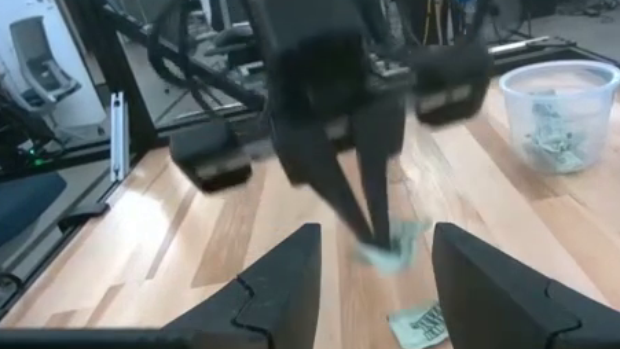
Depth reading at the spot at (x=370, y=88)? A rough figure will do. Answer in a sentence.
I'd estimate 24 cm.

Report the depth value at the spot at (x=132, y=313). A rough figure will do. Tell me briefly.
Roughly 39 cm.

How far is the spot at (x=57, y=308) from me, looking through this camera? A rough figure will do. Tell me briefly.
Roughly 42 cm.

